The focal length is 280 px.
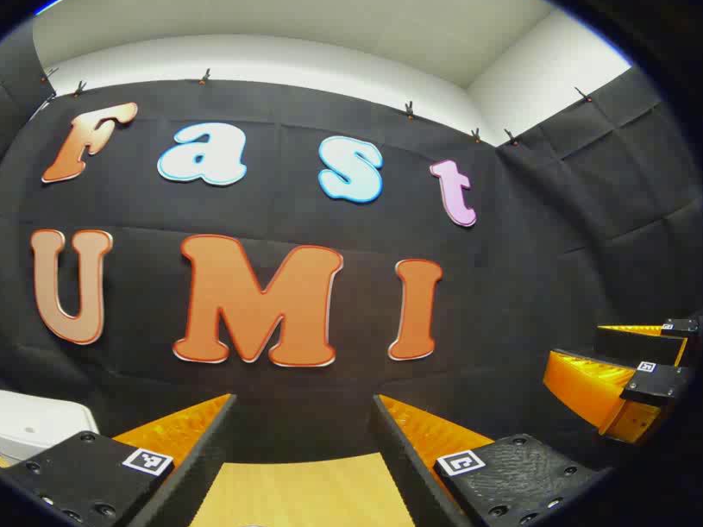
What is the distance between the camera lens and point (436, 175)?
2.369 feet

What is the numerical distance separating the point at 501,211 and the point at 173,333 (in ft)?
3.099

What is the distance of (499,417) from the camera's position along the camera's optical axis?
0.512 meters

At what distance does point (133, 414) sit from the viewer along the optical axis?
41.8 cm

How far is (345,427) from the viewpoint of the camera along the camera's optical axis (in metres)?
0.550

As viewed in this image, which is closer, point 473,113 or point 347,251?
point 347,251

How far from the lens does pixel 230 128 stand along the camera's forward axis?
0.626m

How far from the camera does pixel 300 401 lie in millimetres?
551

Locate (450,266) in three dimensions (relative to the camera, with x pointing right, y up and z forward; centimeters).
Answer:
(25.7, -0.7, 67.8)

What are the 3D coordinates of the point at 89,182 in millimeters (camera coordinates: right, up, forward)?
(-670, 255, 445)

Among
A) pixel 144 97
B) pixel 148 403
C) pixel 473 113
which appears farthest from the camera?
pixel 473 113

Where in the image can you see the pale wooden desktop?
(302, 501)

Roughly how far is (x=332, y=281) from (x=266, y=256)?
157 millimetres

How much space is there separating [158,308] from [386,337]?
0.518m

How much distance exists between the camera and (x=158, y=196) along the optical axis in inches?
20.28

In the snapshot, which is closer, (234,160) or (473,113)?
(234,160)

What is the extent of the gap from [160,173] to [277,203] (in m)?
0.319

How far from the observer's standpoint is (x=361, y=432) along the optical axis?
0.560m
